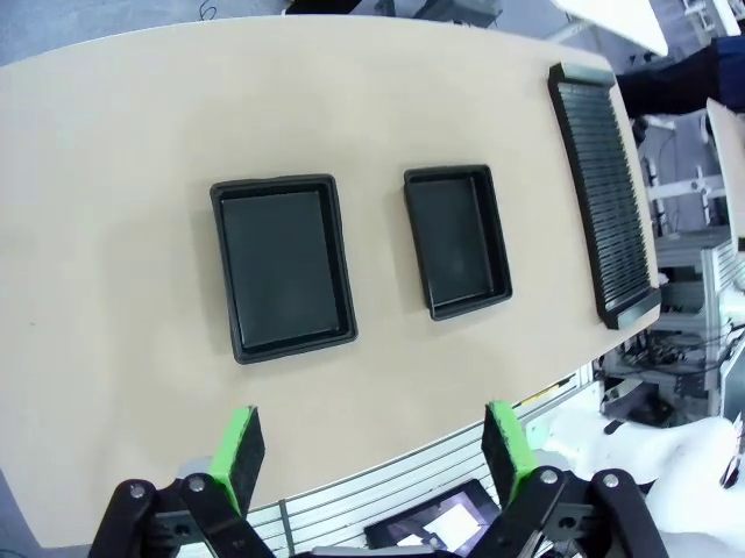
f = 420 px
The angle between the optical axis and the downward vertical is 24 degrees.
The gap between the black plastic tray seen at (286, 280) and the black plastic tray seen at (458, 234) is 9 cm.
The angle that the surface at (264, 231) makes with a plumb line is 90 degrees.
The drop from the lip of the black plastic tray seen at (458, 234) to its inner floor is 3 cm.
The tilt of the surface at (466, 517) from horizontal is 57 degrees.
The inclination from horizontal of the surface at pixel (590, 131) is 1 degree.
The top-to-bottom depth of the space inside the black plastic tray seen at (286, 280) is 3 cm.
